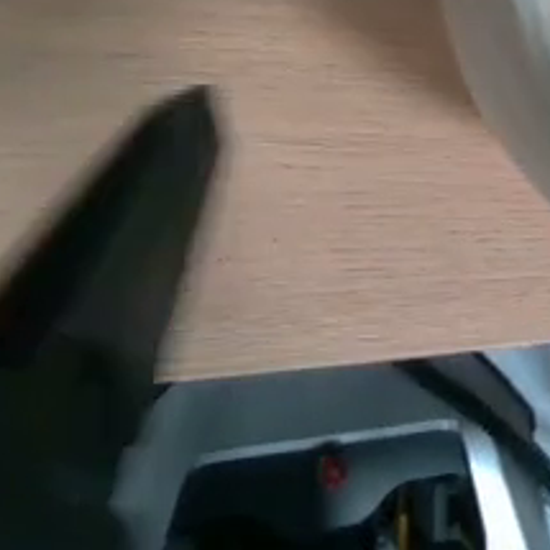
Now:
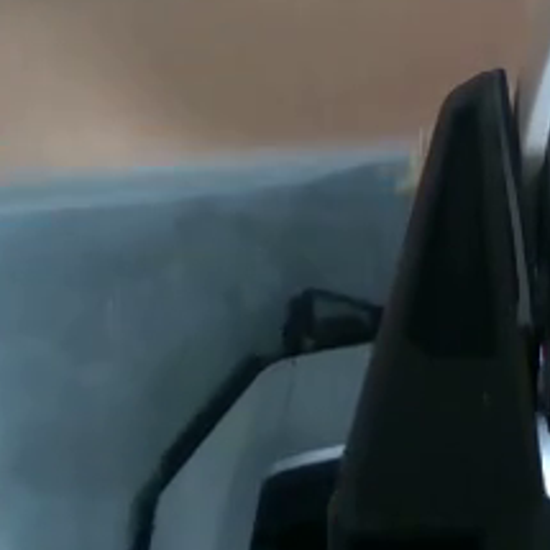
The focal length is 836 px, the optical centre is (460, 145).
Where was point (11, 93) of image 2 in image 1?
out of view
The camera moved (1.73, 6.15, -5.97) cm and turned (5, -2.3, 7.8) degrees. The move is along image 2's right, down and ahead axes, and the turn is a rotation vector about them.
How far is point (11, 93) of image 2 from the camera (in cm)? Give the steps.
Same point in image 1: out of view, so can't triangulate
Estimated depth: about 18.1 cm
